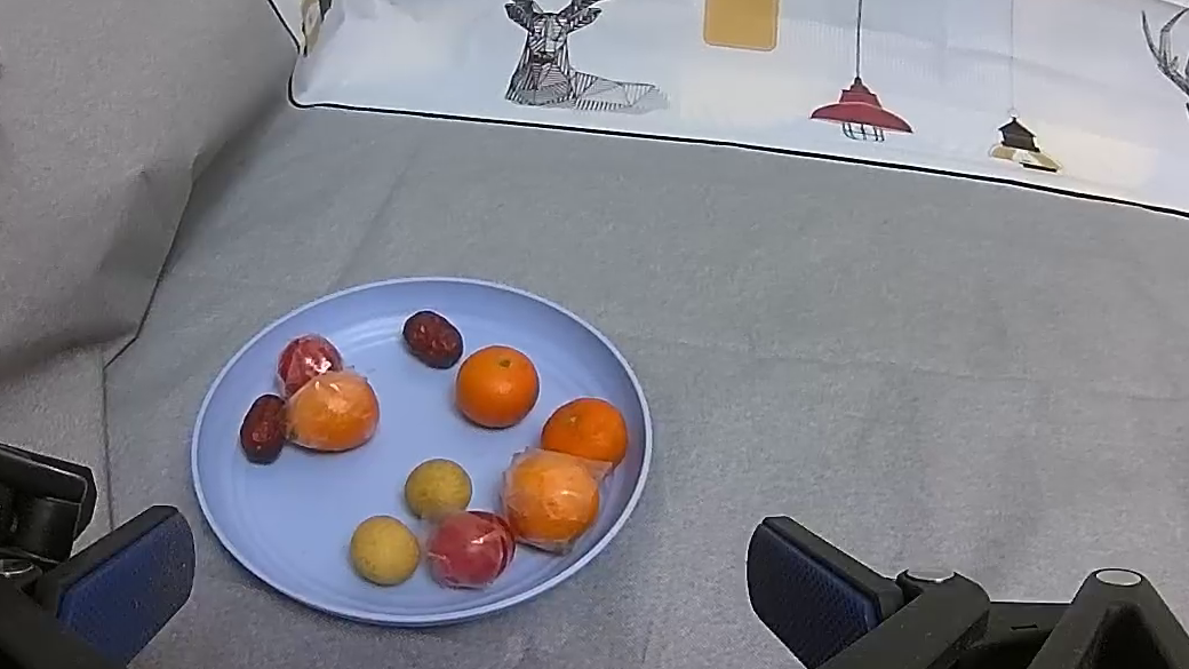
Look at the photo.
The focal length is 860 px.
Q: what depth is the light blue plate at
A: Close to 350 millimeters.
Q: Check whether the width of the orange at x=494, y=390 is under 24 millimeters. True or false?
A: False.
Q: How far would I have to move to get from the orange at x=494, y=390 to the light blue plate at x=285, y=519 in a straight line?
A: It's about 107 millimeters.
Q: If I'm looking through this camera, how far away is the orange at x=494, y=390?
A: It's roughly 377 millimeters from the lens.
